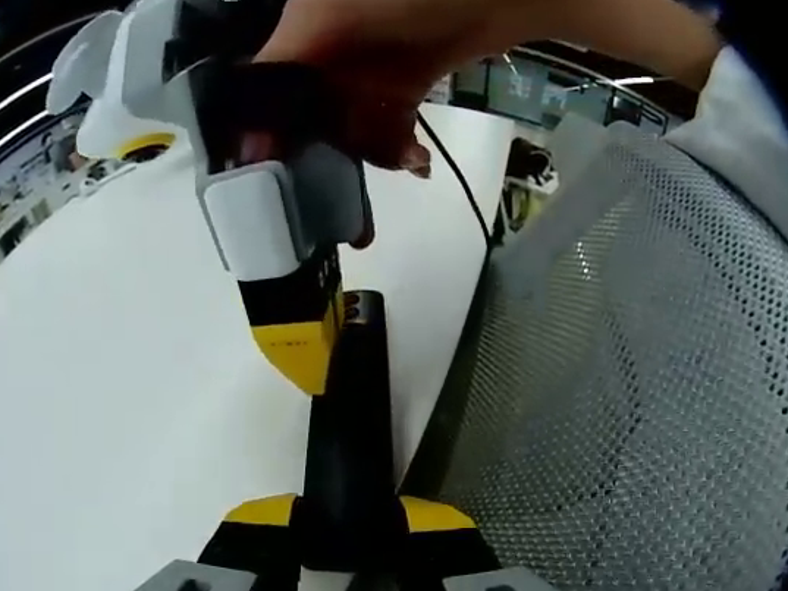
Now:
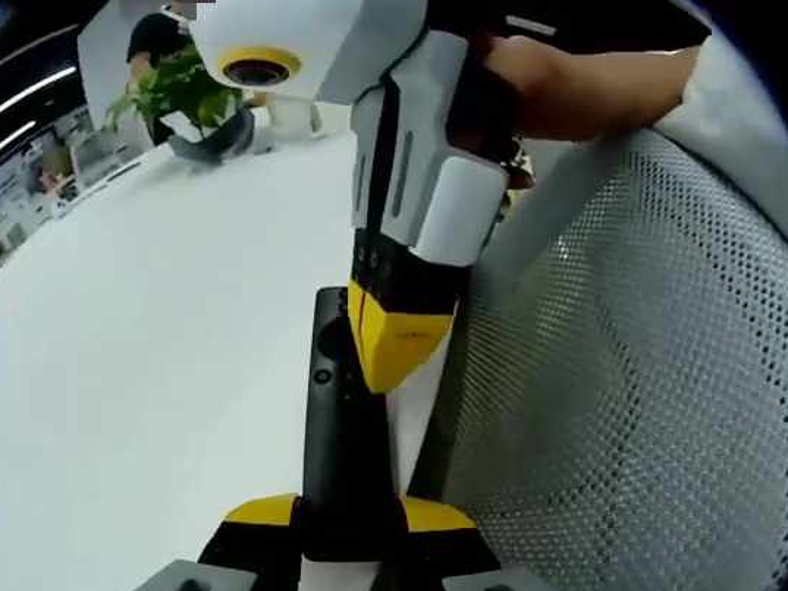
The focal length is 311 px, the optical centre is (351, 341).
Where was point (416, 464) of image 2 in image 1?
[412, 461]
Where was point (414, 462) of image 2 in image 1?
[411, 459]
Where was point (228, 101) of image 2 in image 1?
hidden
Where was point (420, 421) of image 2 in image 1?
[421, 420]
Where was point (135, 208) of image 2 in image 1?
[160, 194]
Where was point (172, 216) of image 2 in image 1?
[195, 203]
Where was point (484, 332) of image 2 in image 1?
[494, 334]
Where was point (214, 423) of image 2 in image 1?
[218, 402]
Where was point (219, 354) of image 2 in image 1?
[229, 337]
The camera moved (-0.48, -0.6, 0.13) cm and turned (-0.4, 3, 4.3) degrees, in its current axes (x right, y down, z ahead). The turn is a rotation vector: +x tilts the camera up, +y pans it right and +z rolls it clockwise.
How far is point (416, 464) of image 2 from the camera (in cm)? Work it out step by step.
In image 1: (412, 461)
Lens distortion: too large to triangulate
Depth: about 13.6 cm
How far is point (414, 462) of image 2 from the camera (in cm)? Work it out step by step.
In image 1: (411, 459)
Lens distortion: too large to triangulate
Depth: about 13.6 cm
